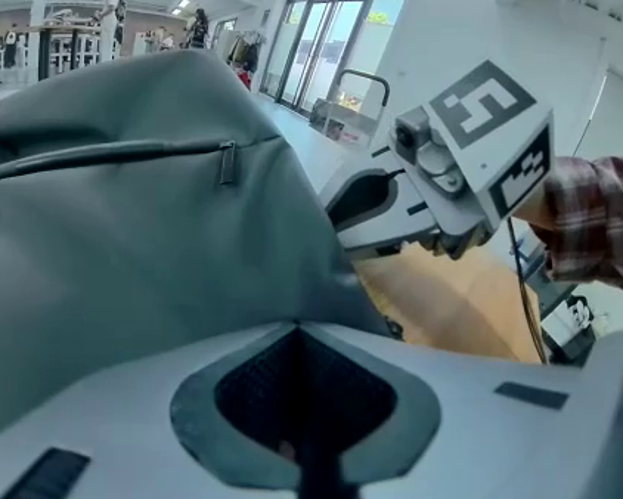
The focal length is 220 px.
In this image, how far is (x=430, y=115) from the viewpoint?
126mm

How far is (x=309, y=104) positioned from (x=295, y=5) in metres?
2.69

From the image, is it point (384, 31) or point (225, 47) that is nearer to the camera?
point (384, 31)

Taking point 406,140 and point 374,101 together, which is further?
point 374,101

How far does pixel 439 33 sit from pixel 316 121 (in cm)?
213.2

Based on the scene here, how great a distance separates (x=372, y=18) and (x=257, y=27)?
342.2 centimetres

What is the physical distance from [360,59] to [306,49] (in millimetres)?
1547

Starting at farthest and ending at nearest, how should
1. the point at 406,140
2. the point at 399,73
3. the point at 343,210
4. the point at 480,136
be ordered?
1. the point at 399,73
2. the point at 343,210
3. the point at 406,140
4. the point at 480,136

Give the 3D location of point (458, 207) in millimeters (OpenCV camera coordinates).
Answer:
(96, -24, 130)

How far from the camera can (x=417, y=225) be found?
0.461ft

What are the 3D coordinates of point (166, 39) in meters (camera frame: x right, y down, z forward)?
(-4.708, -6.699, 4.344)

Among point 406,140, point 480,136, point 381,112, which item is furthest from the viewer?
point 381,112

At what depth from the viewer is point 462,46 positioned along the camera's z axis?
162.9 cm

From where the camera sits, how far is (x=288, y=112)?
12.917 feet

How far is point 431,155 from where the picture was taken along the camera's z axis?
13.5cm

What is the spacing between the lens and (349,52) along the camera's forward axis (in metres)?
2.93

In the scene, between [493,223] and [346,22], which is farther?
[346,22]

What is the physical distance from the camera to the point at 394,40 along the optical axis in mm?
2125

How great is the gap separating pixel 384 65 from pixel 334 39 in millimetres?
1648

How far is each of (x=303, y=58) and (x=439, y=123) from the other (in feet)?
17.26

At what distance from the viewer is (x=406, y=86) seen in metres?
2.27

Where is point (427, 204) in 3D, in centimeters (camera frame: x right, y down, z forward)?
(7.8, -2.8, 13.9)

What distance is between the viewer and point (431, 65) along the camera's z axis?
77.39 inches
